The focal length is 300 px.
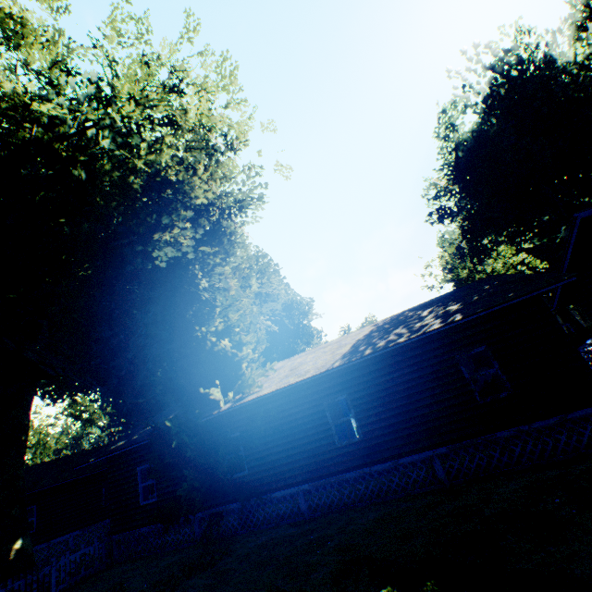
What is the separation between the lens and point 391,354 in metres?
10.8

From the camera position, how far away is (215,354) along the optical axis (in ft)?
45.2

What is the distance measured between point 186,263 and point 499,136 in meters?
27.3

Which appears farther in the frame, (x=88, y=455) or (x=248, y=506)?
(x=88, y=455)

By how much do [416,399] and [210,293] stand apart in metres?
9.44

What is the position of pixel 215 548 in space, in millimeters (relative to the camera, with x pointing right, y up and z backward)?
(-2916, -9221, -10789)

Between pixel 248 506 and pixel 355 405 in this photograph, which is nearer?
pixel 355 405

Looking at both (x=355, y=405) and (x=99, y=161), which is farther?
(x=355, y=405)

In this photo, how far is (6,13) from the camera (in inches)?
300

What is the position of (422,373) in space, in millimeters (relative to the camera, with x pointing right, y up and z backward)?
(4389, -2685, -10289)

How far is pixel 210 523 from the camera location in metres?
11.7

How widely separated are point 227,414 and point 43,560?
70.7 feet

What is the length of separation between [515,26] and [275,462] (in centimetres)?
3890

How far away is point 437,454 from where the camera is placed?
960 centimetres

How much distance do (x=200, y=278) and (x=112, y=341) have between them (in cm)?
503

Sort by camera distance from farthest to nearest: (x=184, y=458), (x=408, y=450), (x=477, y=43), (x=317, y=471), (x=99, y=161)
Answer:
(x=477, y=43) → (x=184, y=458) → (x=317, y=471) → (x=408, y=450) → (x=99, y=161)

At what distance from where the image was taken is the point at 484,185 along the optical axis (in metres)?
24.8

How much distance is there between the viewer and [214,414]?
465 inches

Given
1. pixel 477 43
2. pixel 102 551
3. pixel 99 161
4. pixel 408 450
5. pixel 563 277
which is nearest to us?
pixel 99 161

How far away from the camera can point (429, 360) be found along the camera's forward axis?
33.8ft

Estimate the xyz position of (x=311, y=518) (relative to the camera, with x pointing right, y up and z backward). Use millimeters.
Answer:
(547, -7968, -10602)

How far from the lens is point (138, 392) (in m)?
16.3

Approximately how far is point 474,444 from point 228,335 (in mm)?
11223
